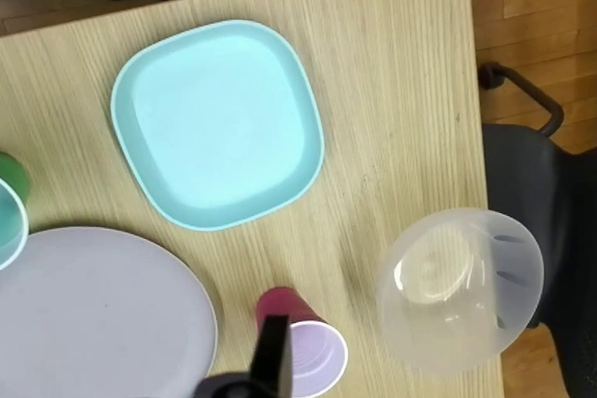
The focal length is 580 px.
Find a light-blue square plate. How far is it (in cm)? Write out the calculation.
Position in the image: (218, 127)
Endpoints: (183, 32), (253, 219)
Span in pixels = √((253 − 183)² + (219 − 32)²) = 200 px
Actual span ≈ 19.2 cm
Distance = focal length × actual span ÷ span in pixels = 580 × 19.2 ÷ 200 = 55.7 cm
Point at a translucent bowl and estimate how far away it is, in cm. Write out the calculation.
Position in the image: (459, 299)
Endpoints: (376, 291), (541, 291)
Span in pixels = 541 − 376 = 165 px
Actual span ≈ 20.9 cm
Distance = focal length × actual span ÷ span in pixels = 580 × 20.9 ÷ 165 = 73.5 cm
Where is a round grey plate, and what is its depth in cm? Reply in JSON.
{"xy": [81, 331], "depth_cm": 62.1}
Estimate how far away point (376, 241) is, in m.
0.676
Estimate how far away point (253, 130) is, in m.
0.589
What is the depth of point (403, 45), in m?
0.595
